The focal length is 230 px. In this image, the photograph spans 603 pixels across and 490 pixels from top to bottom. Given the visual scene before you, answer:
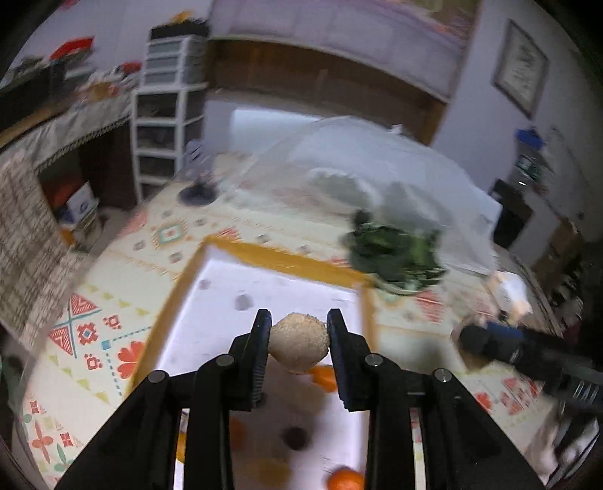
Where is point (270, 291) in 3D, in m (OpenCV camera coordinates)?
(-0.039, 0.049, 0.309)

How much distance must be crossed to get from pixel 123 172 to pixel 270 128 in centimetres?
113.6

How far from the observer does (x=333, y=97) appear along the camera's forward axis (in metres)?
1.207

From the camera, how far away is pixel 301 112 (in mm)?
1279

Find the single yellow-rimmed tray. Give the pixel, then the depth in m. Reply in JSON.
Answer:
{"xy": [281, 260], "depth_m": 0.317}

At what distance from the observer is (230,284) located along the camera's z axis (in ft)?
0.982

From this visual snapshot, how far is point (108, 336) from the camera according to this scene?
0.641 ft

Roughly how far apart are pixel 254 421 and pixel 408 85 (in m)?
1.681

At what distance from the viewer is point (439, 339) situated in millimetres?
316

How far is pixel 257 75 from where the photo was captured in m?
1.162

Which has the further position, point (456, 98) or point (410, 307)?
point (456, 98)

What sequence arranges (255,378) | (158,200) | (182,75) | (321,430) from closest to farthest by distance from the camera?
(255,378), (321,430), (158,200), (182,75)

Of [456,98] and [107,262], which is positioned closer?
[107,262]

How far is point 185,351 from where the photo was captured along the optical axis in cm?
21.8

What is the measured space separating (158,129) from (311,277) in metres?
1.360

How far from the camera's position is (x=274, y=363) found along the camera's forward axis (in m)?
0.237

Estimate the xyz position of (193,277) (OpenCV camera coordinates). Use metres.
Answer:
(-0.138, 0.028, 0.280)

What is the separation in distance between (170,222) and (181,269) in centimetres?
11.5
